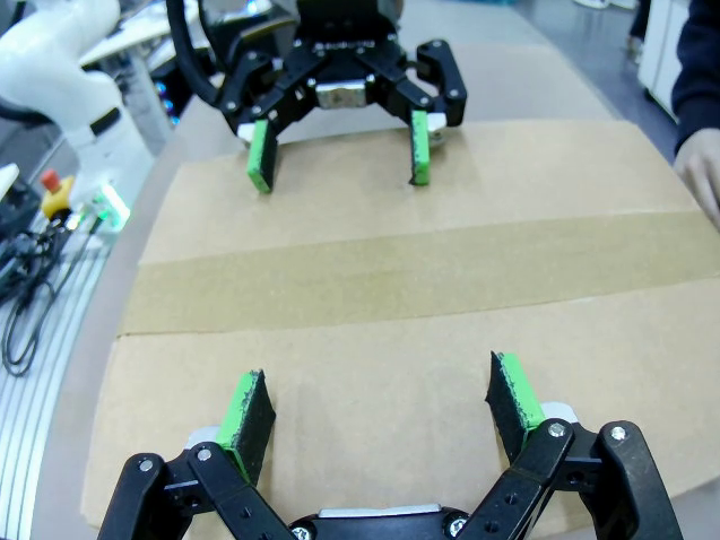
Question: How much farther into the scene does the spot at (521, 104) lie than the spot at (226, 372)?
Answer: 315mm more distance.

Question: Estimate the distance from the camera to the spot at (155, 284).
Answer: Approximately 193mm.

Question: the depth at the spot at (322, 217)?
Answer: Roughly 208mm.

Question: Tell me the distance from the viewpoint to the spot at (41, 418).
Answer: The camera is 409mm from the spot at (41, 418).

